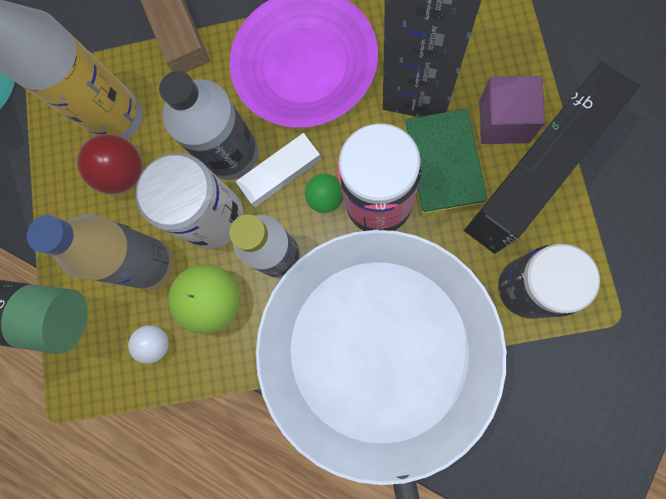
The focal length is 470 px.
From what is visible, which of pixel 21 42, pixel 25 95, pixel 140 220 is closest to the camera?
pixel 21 42

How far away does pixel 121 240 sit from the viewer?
425 millimetres

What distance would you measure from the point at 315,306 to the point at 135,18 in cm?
43.1

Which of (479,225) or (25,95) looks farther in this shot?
(25,95)

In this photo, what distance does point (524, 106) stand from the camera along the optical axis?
0.47 m

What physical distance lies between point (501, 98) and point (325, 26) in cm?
22.8

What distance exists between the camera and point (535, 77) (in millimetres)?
478

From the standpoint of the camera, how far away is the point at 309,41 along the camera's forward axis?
562mm

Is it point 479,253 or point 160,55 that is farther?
point 160,55

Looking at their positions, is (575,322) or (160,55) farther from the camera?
(160,55)

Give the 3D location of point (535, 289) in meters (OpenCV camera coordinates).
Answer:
(0.171, 0.033, 0.398)

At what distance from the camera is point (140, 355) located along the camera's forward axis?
48.4 centimetres

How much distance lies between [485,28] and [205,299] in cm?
43.9

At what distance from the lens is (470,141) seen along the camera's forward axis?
49.4 centimetres

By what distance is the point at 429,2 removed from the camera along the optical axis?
35.1cm

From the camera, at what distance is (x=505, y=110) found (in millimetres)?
475

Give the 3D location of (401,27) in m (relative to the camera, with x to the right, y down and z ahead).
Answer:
(0.057, -0.183, 0.388)

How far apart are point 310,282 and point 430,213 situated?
5.79 inches

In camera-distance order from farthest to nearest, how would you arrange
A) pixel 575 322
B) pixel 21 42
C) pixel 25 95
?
pixel 25 95, pixel 575 322, pixel 21 42

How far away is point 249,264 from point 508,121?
293mm

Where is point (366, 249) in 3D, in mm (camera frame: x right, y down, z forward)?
(35, 0, 492)

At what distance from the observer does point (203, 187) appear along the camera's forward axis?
1.409ft

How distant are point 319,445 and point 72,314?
10.50 inches
